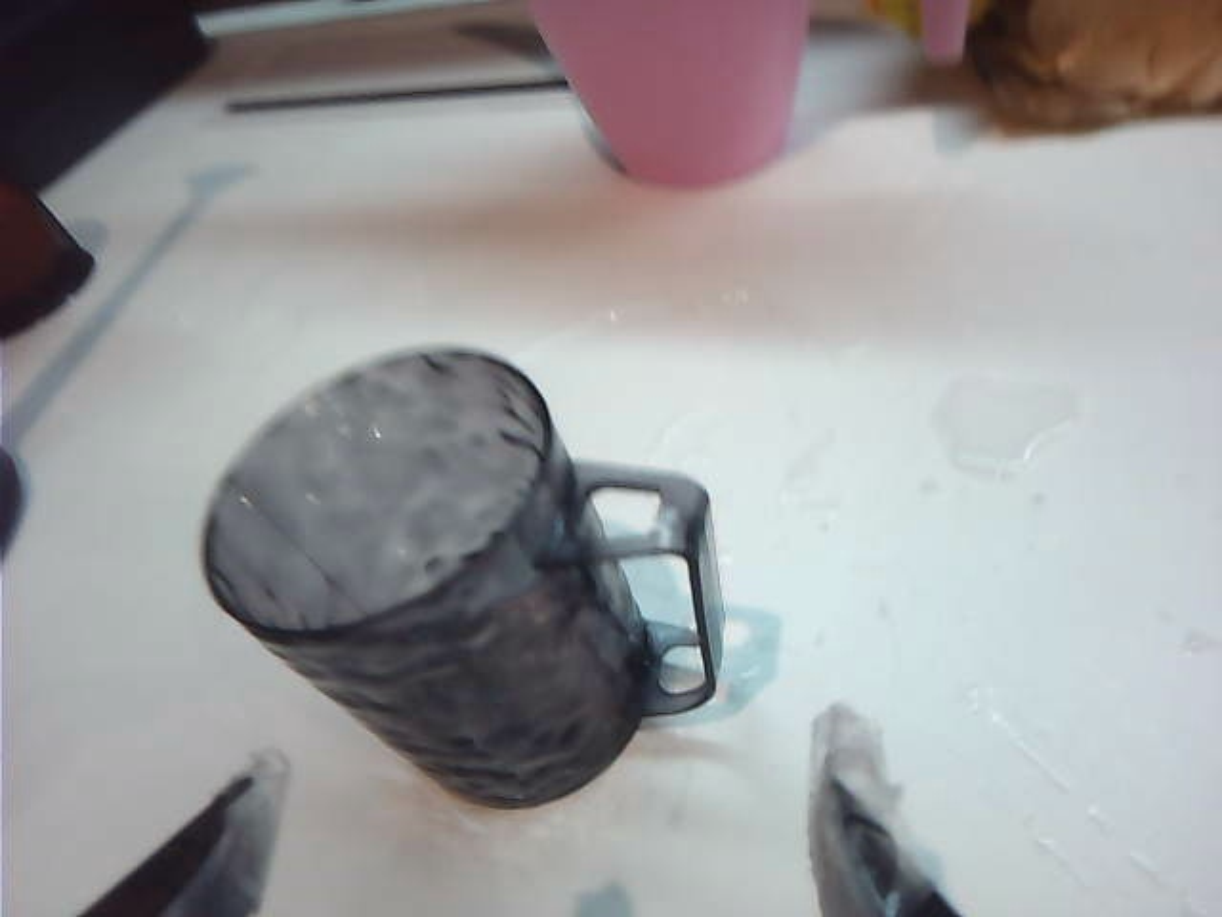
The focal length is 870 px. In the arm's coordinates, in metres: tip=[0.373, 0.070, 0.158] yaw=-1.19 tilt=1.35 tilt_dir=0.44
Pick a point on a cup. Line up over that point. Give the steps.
Cup: at (405, 539)
Going straight down, the gripper lands: below the image
Offset right in the image ≈ -0.068 m
Offset up in the image ≈ 0.100 m
Image right, in the arm's axes = (cos(yaw), sin(yaw)) = (cos(-1.19), sin(-1.19)) = (0.372, -0.928)
Image up, in the arm's axes = (-sin(yaw), cos(yaw)) = (0.928, 0.372)
Move = offset right × image right + offset up × image up = -0.068 × (0.372, -0.928) + 0.100 × (0.928, 0.372) = (0.068, 0.100) m
Target = tip + move = (0.373, 0.070) + (0.068, 0.100) = (0.441, 0.170) m
Length of the move = √(0.068² + 0.100²) = 0.121 m
Lined up before the move (within 0.02 m)? 0.121 ≥ 0.02, so no
